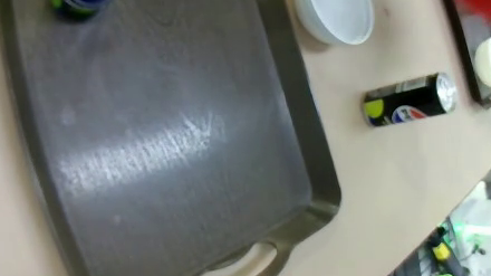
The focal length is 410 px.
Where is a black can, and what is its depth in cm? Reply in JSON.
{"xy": [423, 97], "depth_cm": 45.8}
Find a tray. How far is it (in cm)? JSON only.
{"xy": [173, 133], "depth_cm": 33.3}
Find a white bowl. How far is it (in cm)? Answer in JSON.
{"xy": [334, 6], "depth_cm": 50.1}
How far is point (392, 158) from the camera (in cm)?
56.1
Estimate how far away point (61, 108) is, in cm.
26.6
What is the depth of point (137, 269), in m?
0.294
